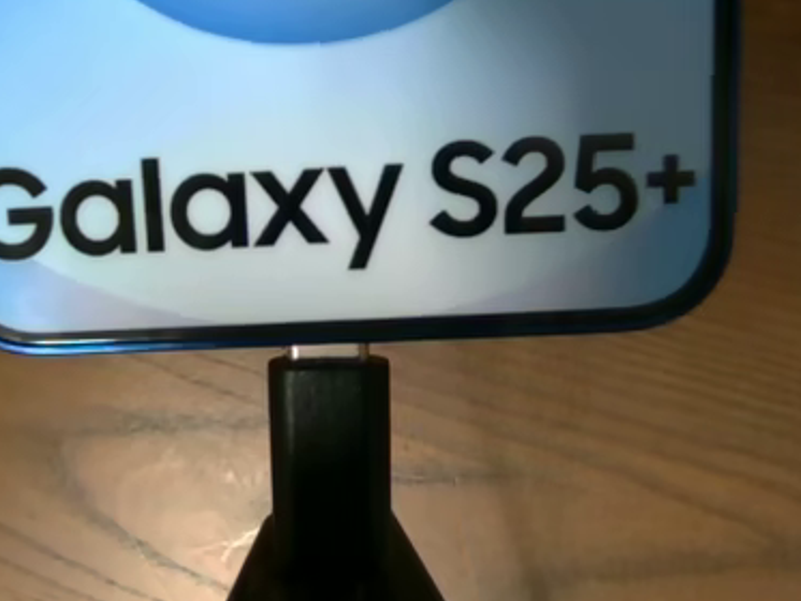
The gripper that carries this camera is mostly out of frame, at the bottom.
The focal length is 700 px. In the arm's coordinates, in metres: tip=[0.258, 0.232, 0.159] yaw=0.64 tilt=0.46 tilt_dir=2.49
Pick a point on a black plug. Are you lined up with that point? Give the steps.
Black plug: at (331, 421)
Where the gripper would land: (376, 422)
Offset right in the image ≈ 0.006 m, ignoring height (the point only appears left of the landing spot because of the viewpoint)
Offset up in the image ≈ 0.024 m
Image right, in the arm's axes = (cos(yaw), sin(yaw)) = (cos(0.64), sin(0.64)) = (0.802, 0.597)
Image up, in the arm's axes = (-sin(yaw), cos(yaw)) = (-0.597, 0.802)
Move = offset right × image right + offset up × image up = 0.006 × (0.802, 0.597) + 0.024 × (-0.597, 0.802) = (-0.010, 0.023) m
Goal = tip + move = (0.258, 0.232) + (-0.010, 0.023) = (0.248, 0.255) m
Distance to move = √((-0.010)² + 0.023²) = 0.025 m
Lined up (within 0.02 m)? 0.025 ≥ 0.02, so no
